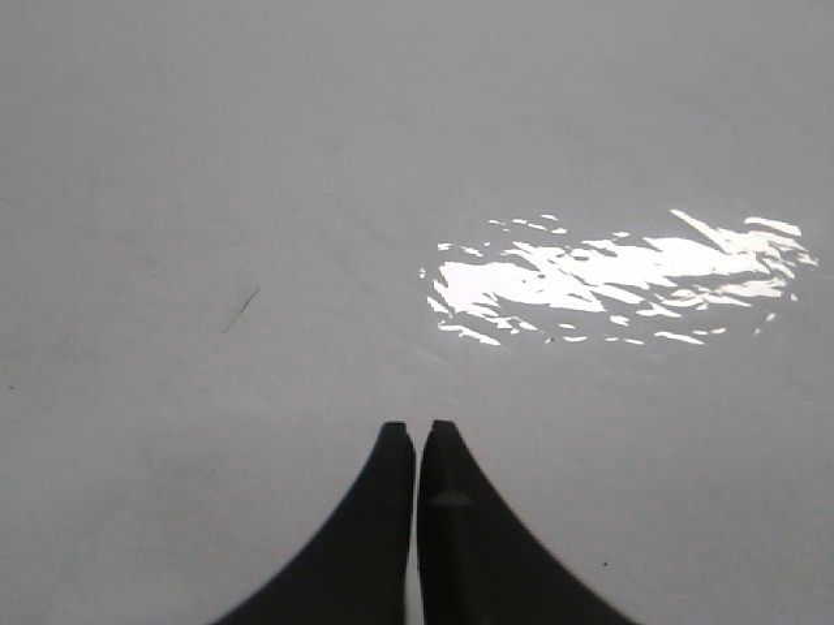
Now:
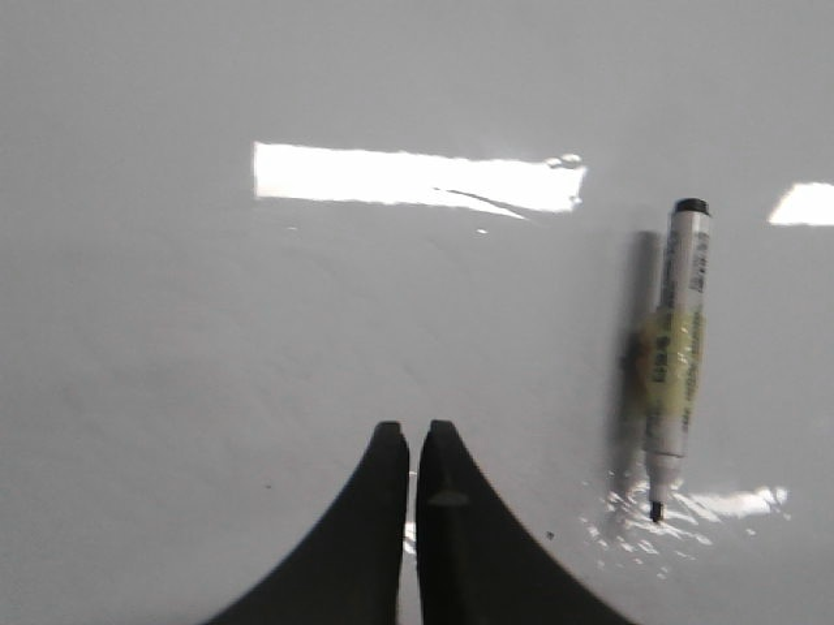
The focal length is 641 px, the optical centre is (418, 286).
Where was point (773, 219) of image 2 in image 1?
out of view
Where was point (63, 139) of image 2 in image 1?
[336, 57]
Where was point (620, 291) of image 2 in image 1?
out of view
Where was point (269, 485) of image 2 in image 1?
[569, 339]
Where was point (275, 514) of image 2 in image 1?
[582, 370]
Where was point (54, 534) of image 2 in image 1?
[357, 390]
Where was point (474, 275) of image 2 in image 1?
[762, 120]
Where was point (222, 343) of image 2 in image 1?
[495, 208]
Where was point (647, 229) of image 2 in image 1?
out of view
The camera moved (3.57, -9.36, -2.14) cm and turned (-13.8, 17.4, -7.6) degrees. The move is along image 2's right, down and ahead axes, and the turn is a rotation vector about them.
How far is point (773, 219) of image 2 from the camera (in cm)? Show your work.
Match in image 1: out of view, so can't triangulate
Depth: about 29.4 cm
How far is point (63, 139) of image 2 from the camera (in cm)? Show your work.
Match in image 1: (336, 57)
Lens distortion: small
Without the rotation = (336, 57) rotated by (13.8, -17.4, 7.6) degrees = (148, -197)
Disparity in y = -197 - 139 = -336 px
Pixels from centre = -197 - 286 = -483 px
Depth = (focal length * move down - pixels from centre * move ahead) / disparity = (641 * (-9.36) - (-483) * (-2.14)) / (-336) = (-5999.76 - 1033.62) / (-336) = -7033.38 / (-336) = 20.9 cm
